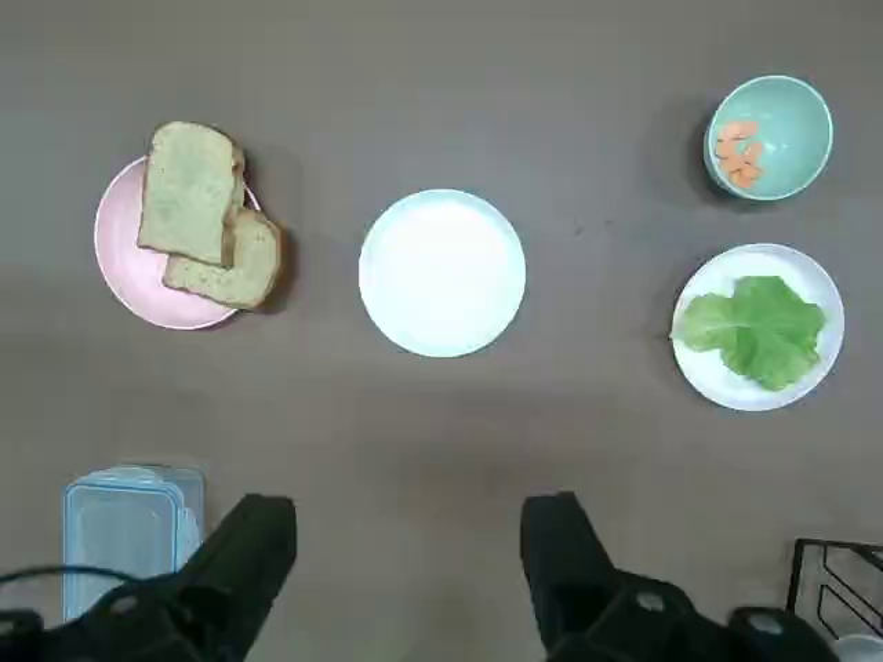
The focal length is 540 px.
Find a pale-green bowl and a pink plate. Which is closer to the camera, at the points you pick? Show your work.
Pale-green bowl: pixel (807, 111), depth ≈ 54.1 cm
Pink plate: pixel (124, 276), depth ≈ 61.5 cm
Comparison: 54.1 < 61.5
Closer to the camera: pale-green bowl
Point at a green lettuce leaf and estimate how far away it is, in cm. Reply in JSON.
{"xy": [760, 323], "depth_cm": 58.2}
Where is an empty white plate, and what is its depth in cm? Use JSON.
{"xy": [442, 273], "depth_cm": 59.8}
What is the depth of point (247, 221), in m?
0.572
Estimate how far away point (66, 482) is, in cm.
66.4
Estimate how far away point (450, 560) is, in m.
0.648
